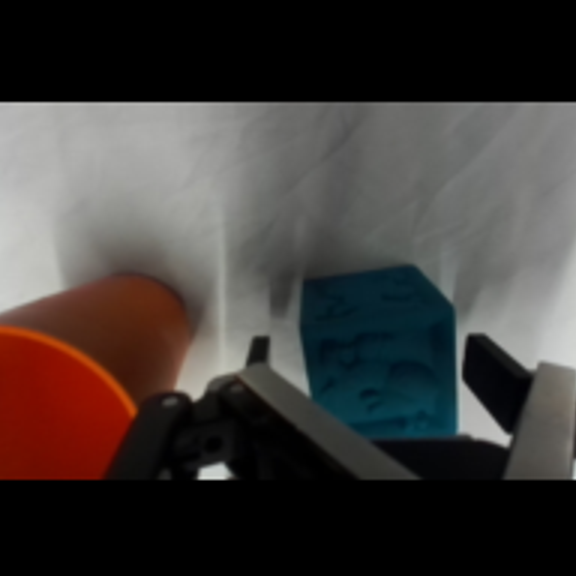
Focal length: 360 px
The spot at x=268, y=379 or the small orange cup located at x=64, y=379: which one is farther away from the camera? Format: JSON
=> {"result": "small orange cup located at x=64, y=379"}
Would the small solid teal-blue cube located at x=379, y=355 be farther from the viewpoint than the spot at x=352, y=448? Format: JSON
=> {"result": true}
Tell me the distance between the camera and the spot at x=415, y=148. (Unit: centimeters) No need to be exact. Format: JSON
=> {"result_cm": 16}
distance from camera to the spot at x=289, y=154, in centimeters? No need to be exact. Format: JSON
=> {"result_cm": 16}
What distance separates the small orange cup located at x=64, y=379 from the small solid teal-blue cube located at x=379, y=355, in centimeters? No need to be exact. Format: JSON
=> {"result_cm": 14}
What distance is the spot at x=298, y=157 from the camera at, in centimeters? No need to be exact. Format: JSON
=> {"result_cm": 16}
